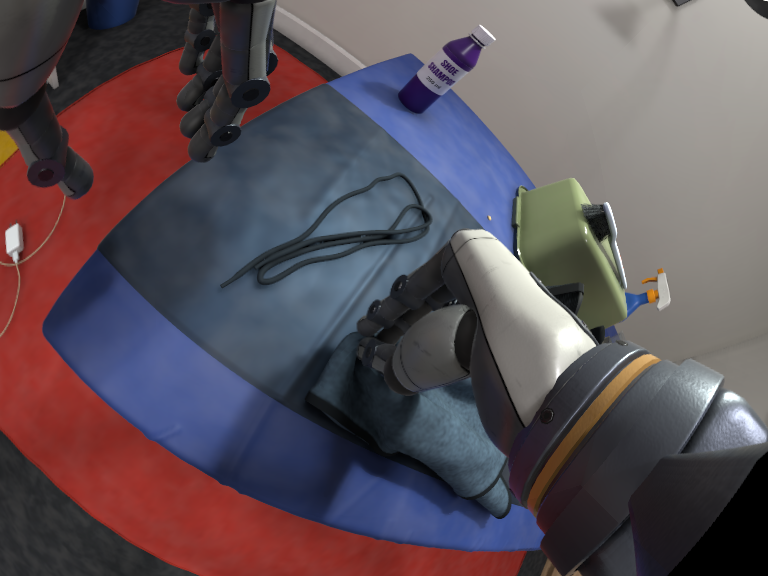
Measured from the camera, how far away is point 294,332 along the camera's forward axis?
198 mm

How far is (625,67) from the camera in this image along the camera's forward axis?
50.1 cm

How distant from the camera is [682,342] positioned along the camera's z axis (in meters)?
1.12

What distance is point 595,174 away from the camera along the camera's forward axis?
2.768 ft

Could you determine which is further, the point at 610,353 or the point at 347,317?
the point at 347,317

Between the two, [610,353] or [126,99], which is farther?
[126,99]

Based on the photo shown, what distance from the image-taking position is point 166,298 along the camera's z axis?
15.1 cm

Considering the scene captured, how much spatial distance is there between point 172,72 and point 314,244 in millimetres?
896

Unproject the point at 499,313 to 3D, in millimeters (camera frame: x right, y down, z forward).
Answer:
(36, 8, 85)

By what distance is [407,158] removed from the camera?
1.086 ft

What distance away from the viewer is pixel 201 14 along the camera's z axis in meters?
0.07

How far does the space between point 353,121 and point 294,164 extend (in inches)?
4.41

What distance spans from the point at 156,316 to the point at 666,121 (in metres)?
1.32

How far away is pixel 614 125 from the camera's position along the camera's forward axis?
671 millimetres

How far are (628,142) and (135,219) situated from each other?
4.132ft

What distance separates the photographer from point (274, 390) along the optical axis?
0.580 ft

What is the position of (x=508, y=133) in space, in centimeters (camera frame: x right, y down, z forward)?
(45.9, -56.9, 90.3)

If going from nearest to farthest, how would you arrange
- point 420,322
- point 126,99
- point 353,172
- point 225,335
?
point 420,322, point 225,335, point 353,172, point 126,99

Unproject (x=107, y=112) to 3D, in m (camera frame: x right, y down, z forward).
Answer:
(-0.717, -0.455, 0.407)

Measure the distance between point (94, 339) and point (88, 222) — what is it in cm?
52.9

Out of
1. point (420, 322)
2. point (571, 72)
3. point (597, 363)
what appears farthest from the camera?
point (571, 72)

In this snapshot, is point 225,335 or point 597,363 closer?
point 597,363

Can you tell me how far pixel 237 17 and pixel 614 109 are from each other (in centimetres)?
113.4
